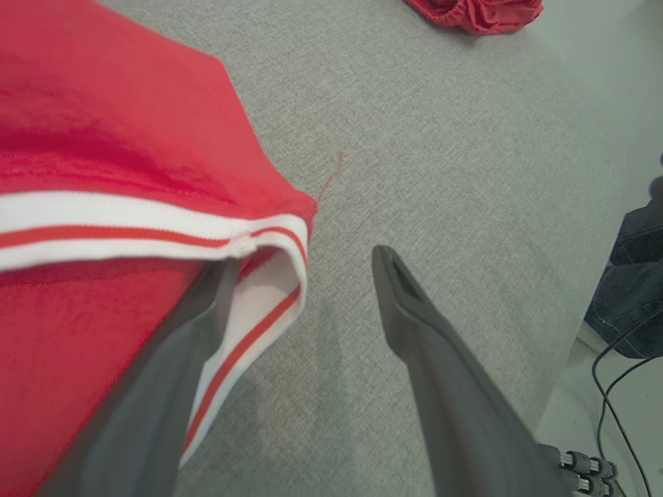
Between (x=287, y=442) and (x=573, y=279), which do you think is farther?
(x=573, y=279)

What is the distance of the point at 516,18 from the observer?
1.069 ft

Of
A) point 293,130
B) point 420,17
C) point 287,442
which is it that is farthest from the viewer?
point 420,17

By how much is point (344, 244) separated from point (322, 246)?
1.2 centimetres

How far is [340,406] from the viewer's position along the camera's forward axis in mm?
148

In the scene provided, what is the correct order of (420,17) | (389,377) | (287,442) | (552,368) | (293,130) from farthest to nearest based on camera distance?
(420,17) > (552,368) > (293,130) > (389,377) > (287,442)

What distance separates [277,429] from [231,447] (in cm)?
1.9

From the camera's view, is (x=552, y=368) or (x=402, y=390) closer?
(x=402, y=390)

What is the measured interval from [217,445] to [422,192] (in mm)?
169

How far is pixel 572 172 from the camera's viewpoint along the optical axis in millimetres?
295

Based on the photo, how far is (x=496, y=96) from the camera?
0.286 meters

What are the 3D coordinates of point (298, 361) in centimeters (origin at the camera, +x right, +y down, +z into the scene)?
(-1.4, 4.9, 14.6)

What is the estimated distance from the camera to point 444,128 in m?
0.241

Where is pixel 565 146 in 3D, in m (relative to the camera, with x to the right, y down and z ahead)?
(0.200, -0.088, 0.304)

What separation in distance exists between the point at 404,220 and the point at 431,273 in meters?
0.033

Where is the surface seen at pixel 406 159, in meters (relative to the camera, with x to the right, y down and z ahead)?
(0.046, -0.056, 0.214)

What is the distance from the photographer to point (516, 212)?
0.797 ft

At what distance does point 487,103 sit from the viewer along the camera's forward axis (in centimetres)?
27.5

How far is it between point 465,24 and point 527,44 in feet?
0.376

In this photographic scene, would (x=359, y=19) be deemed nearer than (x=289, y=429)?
No

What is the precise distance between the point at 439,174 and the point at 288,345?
147 millimetres

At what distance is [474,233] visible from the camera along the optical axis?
21.8 centimetres

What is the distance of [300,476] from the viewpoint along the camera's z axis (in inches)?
5.25
